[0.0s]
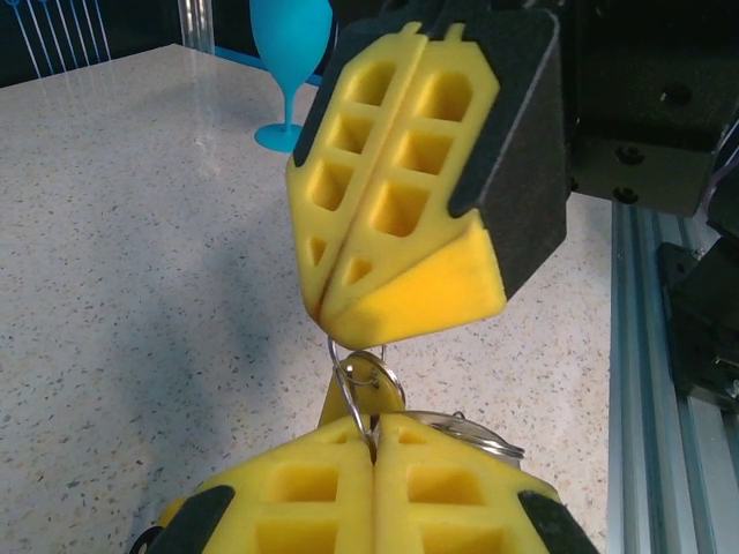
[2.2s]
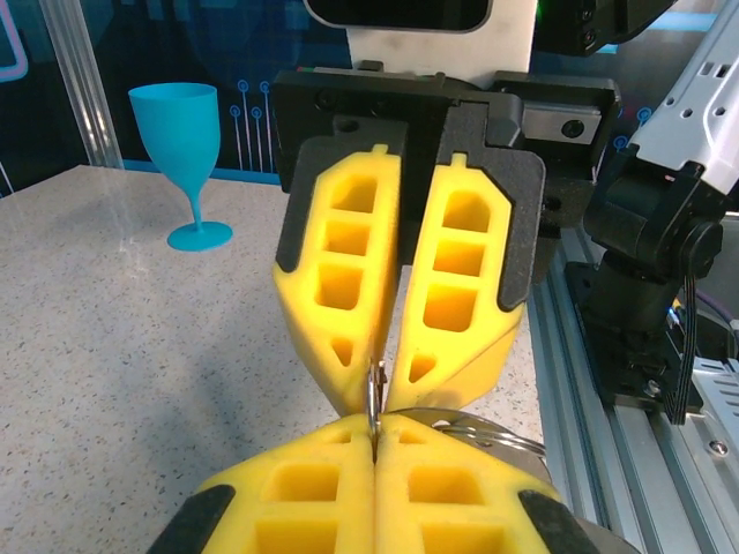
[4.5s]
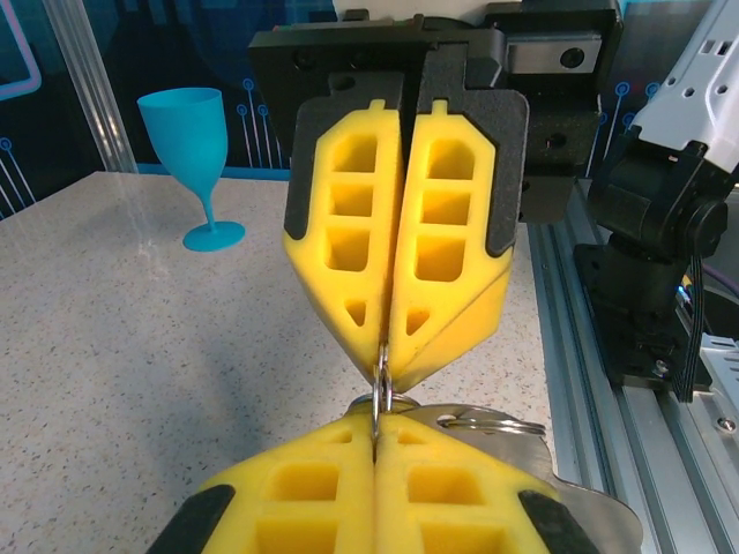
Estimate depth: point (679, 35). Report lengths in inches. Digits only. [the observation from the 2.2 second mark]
21.4

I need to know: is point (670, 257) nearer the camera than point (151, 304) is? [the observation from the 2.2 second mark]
yes

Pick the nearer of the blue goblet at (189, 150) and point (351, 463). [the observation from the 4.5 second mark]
point (351, 463)

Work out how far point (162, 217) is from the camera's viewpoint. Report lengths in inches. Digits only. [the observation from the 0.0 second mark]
15.1

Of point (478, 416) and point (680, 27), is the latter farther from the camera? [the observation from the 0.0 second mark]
no

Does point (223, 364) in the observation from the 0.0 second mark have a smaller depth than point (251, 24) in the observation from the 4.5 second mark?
yes

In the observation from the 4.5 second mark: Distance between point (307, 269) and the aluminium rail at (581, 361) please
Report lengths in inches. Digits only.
12.8

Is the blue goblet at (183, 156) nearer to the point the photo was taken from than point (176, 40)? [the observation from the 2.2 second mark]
yes

